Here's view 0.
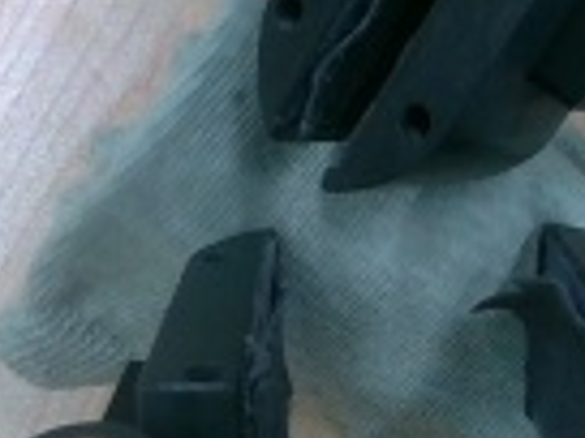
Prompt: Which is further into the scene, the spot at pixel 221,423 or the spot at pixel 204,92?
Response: The spot at pixel 204,92

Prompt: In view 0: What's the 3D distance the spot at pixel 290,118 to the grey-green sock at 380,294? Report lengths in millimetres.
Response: Approximately 21 millimeters

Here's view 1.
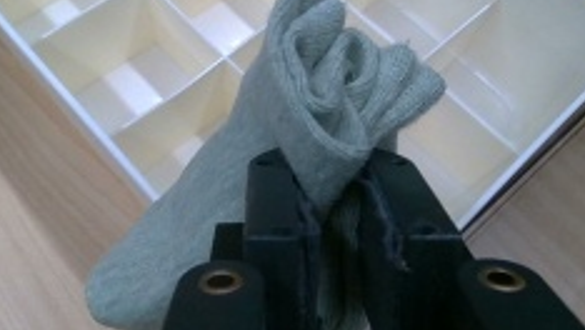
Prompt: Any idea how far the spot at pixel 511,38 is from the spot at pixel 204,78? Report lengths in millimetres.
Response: Approximately 157 millimeters

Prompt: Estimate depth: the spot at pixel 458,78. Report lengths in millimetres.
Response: Approximately 297 millimeters

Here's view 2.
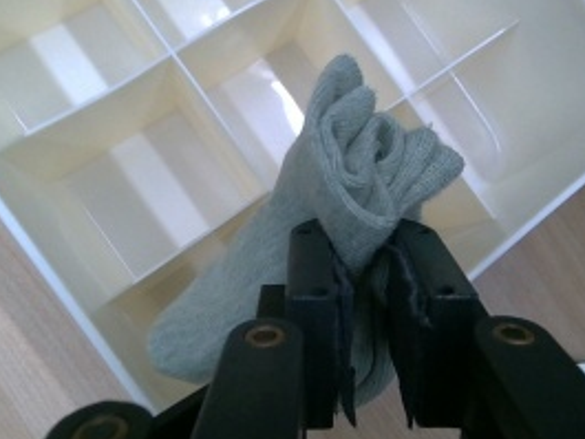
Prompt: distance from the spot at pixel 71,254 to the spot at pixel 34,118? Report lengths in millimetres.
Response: Approximately 63 millimeters

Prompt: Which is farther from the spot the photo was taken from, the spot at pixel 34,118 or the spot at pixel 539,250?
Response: The spot at pixel 539,250

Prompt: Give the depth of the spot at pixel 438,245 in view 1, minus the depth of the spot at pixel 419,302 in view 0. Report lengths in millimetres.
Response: -24 millimeters

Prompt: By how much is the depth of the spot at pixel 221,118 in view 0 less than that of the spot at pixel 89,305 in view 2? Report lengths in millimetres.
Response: 41 millimeters

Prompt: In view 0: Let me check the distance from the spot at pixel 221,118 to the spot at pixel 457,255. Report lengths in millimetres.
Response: Approximately 28 millimeters

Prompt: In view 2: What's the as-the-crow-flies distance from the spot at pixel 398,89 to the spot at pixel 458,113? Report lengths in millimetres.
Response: Approximately 63 millimeters

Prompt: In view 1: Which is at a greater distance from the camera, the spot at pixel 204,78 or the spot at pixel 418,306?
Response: The spot at pixel 204,78

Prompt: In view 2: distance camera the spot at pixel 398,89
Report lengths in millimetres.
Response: Approximately 182 millimeters

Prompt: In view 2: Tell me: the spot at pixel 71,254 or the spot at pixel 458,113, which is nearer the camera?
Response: The spot at pixel 71,254

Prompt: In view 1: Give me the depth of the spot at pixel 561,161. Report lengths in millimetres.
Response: Approximately 288 millimeters

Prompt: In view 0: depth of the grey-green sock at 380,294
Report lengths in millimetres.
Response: Approximately 98 millimeters

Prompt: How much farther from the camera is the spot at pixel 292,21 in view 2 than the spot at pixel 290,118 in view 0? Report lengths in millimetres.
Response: 112 millimeters

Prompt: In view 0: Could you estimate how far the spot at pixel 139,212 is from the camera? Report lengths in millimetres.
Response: Approximately 100 millimeters

